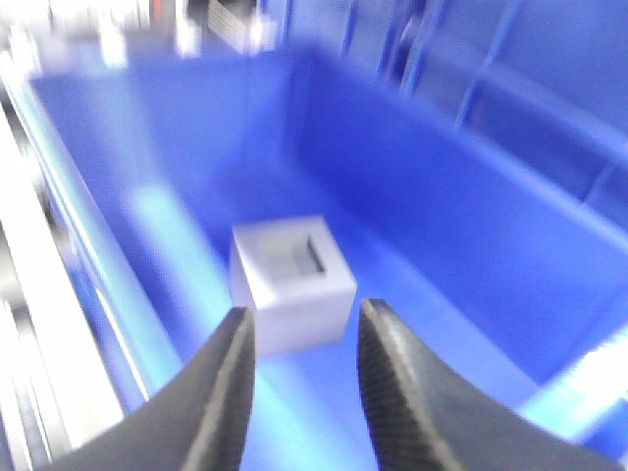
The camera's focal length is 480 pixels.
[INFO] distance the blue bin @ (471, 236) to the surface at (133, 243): 327 millimeters
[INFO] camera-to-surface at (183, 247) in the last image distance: 577 millimeters
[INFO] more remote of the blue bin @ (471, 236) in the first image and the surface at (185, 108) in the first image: The surface at (185, 108) in the first image
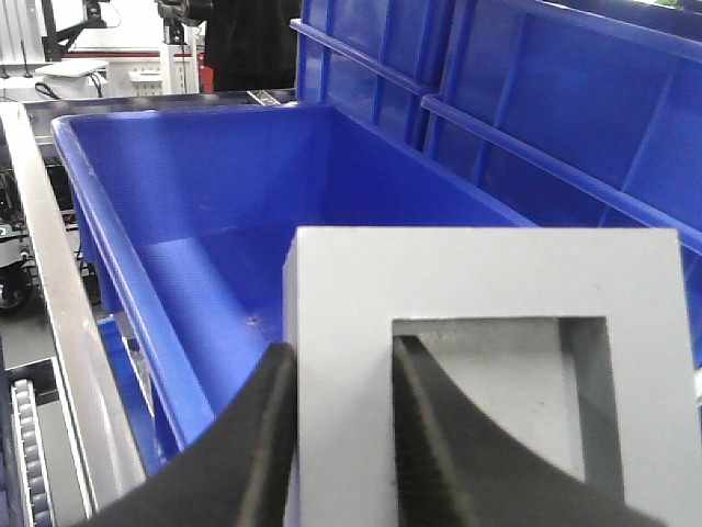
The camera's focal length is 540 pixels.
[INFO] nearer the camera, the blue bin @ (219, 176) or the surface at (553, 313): The surface at (553, 313)
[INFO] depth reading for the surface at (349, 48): 977 millimeters
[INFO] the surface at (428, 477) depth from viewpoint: 74 millimeters
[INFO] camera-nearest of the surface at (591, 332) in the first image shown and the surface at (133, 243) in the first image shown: The surface at (591, 332) in the first image shown
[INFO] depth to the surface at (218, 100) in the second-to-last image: 541 millimeters
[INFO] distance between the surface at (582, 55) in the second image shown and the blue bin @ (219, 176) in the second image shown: 433 millimeters
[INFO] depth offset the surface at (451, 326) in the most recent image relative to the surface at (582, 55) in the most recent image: -468 millimeters
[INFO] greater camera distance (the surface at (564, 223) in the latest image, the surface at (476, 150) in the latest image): The surface at (476, 150) in the latest image
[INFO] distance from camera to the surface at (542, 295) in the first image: 394 millimeters
